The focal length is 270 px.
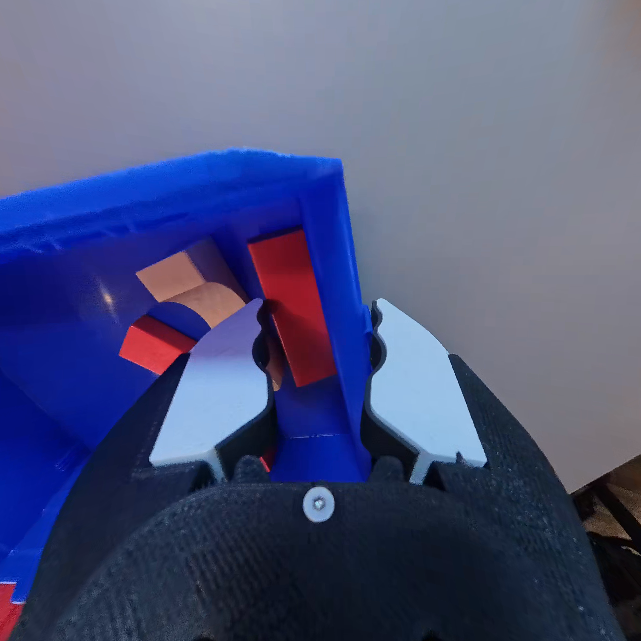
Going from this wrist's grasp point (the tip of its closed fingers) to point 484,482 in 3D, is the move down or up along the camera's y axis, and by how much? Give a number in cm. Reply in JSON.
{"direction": "down", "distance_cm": 4.3}

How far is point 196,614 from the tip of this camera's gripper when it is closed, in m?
0.119

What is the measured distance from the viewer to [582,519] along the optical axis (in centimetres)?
147.0

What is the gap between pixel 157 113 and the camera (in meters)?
0.128

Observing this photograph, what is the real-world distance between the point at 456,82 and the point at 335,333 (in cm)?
12.4

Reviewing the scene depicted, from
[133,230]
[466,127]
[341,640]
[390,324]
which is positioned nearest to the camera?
[341,640]

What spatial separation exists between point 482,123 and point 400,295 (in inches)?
3.70

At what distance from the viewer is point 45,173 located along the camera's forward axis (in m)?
0.142

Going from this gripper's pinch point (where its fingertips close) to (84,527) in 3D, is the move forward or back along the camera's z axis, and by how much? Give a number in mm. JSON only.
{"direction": "back", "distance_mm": 95}

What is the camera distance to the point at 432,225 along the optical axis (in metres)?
0.152

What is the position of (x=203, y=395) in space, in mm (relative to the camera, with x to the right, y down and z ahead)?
(-33, 21, 76)

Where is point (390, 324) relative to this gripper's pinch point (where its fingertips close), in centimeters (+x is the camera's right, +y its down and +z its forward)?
(2.8, 1.0, -3.8)

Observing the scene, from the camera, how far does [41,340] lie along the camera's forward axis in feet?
0.634

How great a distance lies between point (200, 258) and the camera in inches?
5.24

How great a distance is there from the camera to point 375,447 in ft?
0.242

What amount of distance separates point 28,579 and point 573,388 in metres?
0.417

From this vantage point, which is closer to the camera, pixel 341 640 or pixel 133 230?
pixel 341 640

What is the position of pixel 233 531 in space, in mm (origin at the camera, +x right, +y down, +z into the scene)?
(-15, 36, 46)

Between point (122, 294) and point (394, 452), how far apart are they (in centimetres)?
18.8

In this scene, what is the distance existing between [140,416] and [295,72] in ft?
0.486

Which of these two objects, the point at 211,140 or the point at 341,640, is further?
the point at 211,140

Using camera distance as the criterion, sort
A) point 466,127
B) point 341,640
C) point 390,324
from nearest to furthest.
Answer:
1. point 341,640
2. point 390,324
3. point 466,127

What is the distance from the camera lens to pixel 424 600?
0.129ft

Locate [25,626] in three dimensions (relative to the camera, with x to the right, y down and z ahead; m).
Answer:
(-0.043, 0.045, 0.040)

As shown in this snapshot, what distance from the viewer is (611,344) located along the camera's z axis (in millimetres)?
188

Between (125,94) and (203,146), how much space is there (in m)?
0.037

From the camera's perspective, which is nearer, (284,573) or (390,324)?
(284,573)
